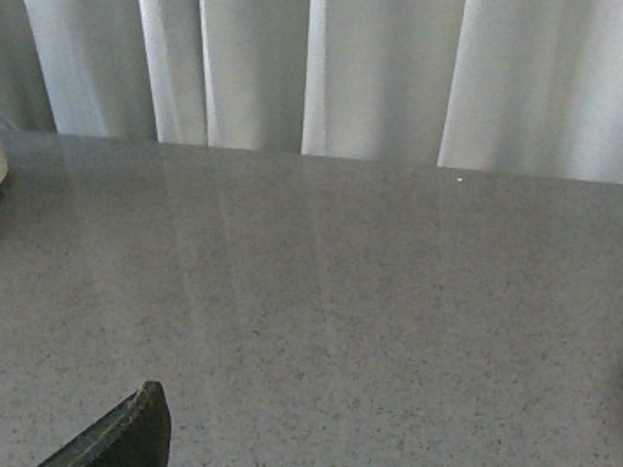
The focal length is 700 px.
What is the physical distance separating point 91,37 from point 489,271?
496 millimetres

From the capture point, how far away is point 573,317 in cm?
50.3

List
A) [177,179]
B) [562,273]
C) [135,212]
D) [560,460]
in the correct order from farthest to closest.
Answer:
[177,179], [135,212], [562,273], [560,460]

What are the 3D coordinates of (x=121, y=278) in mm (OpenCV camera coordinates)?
(-153, 38, 585)

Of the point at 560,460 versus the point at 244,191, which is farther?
the point at 244,191

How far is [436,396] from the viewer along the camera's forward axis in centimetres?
43.8

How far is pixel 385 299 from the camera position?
0.538 m

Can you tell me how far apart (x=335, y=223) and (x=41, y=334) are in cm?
26.8

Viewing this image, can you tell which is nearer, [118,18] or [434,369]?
[434,369]

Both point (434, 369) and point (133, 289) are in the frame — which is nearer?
point (434, 369)

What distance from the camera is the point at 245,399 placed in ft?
1.466

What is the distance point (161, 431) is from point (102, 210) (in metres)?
0.624

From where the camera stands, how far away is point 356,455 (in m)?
0.399

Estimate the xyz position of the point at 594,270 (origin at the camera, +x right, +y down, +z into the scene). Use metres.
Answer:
(0.234, 0.030, 0.557)

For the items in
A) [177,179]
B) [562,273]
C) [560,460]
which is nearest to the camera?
[560,460]

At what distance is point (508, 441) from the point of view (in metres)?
0.400

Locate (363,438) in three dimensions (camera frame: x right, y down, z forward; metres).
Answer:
(0.031, 0.122, 0.411)

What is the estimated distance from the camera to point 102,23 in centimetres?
77.5

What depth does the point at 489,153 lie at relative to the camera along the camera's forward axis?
72.0 cm

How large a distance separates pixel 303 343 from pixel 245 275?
4.22 inches

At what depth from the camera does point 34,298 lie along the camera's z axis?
0.565m

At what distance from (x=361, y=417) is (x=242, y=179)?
1.242ft

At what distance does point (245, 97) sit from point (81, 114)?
209mm
